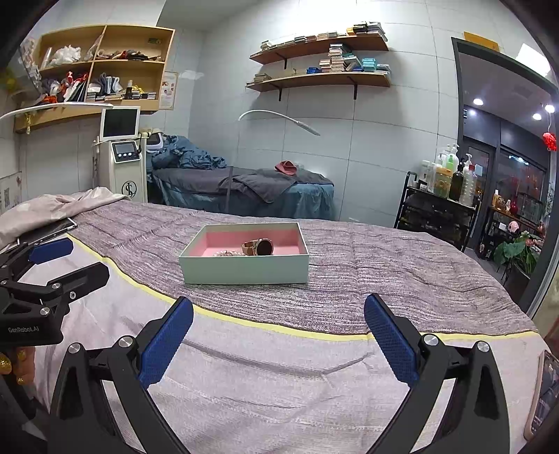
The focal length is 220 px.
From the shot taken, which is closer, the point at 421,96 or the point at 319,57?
the point at 421,96

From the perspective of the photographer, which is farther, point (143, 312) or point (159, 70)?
point (159, 70)

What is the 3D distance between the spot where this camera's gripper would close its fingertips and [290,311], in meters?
0.15

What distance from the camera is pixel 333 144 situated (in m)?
1.43

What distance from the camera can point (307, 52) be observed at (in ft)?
4.11

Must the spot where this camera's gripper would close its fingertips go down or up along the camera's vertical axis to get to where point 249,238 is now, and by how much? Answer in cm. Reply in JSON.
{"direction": "up", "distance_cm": 2.9}

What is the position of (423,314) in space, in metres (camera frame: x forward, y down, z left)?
(0.233, 0.109, -0.200)

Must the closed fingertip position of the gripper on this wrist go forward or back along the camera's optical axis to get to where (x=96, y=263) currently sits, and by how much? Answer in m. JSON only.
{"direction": "back", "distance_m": 0.019}

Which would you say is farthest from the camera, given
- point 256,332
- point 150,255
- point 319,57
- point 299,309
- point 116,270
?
point 319,57

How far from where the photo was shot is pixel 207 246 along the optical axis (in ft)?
1.46

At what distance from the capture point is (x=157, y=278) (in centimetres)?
32.1

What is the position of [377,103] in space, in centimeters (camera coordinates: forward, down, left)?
(113.3, -89.0, -66.1)

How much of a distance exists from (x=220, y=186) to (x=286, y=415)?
1159 millimetres

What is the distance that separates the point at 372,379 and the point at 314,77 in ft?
5.42

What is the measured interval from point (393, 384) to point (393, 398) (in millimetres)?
18

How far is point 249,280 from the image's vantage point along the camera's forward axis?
31.9cm

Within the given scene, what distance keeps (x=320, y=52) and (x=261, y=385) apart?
1.93 m

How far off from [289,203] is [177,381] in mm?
964

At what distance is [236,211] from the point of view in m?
1.09

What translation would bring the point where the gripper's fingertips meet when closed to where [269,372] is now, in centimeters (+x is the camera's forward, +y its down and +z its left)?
(4.2, 9.2, 1.0)

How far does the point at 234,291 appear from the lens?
12.03 inches

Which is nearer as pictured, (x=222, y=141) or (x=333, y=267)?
(x=333, y=267)

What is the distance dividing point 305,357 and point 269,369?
0.04 m

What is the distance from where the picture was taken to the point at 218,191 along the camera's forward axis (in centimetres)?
117.7

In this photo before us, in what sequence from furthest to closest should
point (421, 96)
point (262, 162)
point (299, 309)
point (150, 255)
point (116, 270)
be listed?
point (262, 162), point (421, 96), point (150, 255), point (116, 270), point (299, 309)

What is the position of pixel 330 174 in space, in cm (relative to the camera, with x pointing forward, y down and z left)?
(151.4, -45.0, -38.0)

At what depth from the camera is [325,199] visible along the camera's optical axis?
1244mm
